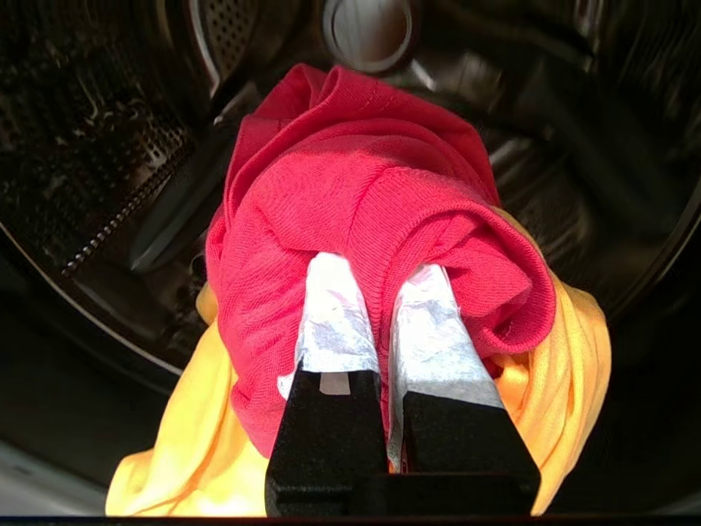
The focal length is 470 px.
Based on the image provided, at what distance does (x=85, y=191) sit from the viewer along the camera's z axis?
43.6 centimetres

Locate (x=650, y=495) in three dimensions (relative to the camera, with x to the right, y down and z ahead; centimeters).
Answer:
(12.9, 10.1, 20.6)

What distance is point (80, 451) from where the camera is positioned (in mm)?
288

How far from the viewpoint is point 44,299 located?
0.317 meters

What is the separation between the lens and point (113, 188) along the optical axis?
0.483 m

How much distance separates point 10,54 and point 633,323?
1.481 feet

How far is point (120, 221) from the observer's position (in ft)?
1.580

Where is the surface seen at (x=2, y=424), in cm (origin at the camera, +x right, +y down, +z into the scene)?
(-20.4, 9.4, 26.5)

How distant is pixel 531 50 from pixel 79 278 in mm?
546

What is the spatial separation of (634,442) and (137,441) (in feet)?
0.946

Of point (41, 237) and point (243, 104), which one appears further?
point (243, 104)

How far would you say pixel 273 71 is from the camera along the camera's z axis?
0.699 meters

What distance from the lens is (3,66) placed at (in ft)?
1.101

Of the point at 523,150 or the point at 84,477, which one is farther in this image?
the point at 523,150

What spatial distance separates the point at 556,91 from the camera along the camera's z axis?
0.548 m

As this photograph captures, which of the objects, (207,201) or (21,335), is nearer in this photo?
(21,335)

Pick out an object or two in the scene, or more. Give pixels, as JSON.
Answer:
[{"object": "yellow garment", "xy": [185, 446]}, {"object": "red garment", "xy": [368, 183]}]

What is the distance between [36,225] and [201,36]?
0.391m
